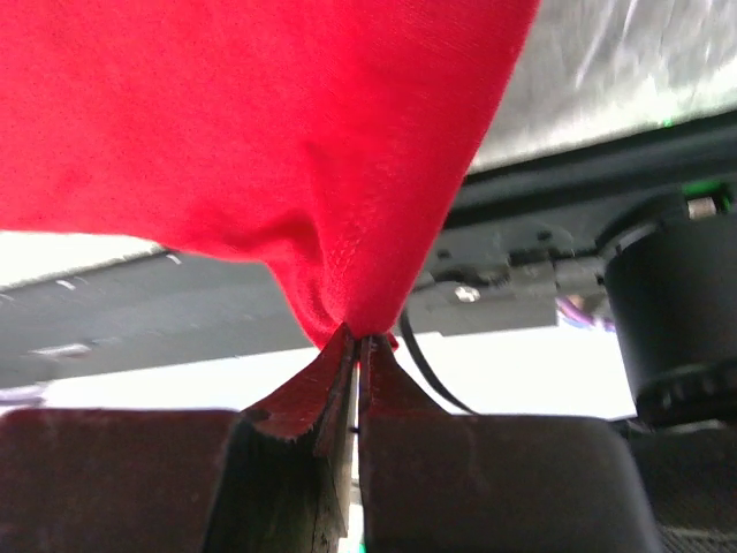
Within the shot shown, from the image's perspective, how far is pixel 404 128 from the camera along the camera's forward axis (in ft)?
0.447

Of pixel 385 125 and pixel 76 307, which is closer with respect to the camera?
pixel 385 125

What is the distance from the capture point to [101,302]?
26.0 centimetres

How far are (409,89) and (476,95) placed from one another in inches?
0.74

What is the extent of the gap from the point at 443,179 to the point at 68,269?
0.670 ft

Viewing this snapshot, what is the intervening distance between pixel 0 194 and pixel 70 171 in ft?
0.125

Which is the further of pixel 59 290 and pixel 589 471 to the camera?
pixel 59 290

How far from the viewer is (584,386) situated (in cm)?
33.1

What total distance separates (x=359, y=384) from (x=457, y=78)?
0.085m

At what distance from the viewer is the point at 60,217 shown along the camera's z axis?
186 millimetres

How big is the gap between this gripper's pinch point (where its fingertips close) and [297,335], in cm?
14.4

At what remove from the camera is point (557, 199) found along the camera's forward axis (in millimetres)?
165

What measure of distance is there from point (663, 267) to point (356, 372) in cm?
11.0

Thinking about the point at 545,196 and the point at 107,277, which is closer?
the point at 545,196

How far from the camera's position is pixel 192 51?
12.5cm

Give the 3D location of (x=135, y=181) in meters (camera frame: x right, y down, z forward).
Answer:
(-0.090, -0.034, 0.166)

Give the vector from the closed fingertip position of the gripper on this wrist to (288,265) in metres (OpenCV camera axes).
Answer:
(-0.032, -0.022, 0.039)

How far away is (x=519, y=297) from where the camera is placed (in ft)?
0.745

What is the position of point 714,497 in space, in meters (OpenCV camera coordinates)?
(0.075, 0.050, 0.100)

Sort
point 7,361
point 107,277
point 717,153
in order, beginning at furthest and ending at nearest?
point 7,361, point 107,277, point 717,153

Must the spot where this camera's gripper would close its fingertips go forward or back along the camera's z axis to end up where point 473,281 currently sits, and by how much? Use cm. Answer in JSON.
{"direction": "forward", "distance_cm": 6.5}

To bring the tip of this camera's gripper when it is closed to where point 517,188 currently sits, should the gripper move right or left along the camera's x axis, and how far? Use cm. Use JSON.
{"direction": "right", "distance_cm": 5.7}

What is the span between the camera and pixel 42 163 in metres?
0.162

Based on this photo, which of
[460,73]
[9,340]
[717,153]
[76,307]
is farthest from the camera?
[9,340]

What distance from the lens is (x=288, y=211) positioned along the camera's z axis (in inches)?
6.73

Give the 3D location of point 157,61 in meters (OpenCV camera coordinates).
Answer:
(-0.063, -0.061, 0.128)

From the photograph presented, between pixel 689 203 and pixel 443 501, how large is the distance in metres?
0.159
